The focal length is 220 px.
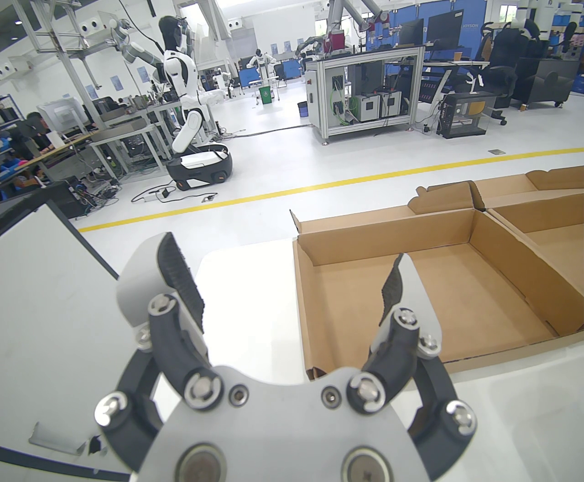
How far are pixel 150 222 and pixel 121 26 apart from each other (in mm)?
2550

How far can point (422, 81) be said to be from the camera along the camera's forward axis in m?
2.60

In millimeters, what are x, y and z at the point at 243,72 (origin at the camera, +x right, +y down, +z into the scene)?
(-1106, -4589, 5666)

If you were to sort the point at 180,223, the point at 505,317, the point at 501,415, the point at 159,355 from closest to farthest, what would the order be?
the point at 159,355 < the point at 501,415 < the point at 505,317 < the point at 180,223

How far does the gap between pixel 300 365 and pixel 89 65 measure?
17.616ft

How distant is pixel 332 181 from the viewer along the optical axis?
2.08 m

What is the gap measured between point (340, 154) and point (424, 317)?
2.74 meters

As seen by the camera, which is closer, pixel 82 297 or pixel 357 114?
pixel 82 297

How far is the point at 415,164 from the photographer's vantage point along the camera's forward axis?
81.37 inches

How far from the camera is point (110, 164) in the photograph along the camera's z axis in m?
3.38

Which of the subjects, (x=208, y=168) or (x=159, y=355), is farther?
(x=208, y=168)

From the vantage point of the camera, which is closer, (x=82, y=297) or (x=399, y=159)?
(x=82, y=297)

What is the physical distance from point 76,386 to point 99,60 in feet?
17.30

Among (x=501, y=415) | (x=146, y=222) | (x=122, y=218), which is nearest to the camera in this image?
(x=501, y=415)

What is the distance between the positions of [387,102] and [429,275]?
3056 mm

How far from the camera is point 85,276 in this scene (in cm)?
43.8

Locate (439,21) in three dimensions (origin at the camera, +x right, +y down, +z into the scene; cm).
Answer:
(161.0, -231.3, 201.1)

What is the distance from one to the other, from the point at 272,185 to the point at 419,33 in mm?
2626

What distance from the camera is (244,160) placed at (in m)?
2.92

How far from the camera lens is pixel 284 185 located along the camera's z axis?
2189mm

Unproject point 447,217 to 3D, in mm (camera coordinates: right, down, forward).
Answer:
(279, -46, 365)

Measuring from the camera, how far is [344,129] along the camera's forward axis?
2758 mm

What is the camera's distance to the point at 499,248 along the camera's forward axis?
320mm
